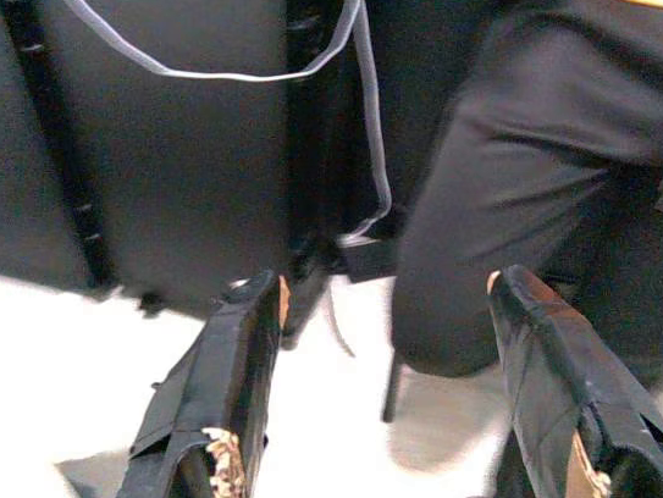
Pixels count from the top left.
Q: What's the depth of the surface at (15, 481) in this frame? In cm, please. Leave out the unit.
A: 43.2
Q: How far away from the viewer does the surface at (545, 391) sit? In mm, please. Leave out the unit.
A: 77
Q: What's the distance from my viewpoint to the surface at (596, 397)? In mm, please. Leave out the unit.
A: 66
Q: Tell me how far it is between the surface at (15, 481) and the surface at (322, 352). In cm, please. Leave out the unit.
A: 69.0
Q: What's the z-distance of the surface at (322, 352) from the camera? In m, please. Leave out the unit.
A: 1.073
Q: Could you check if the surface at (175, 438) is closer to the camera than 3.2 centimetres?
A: no
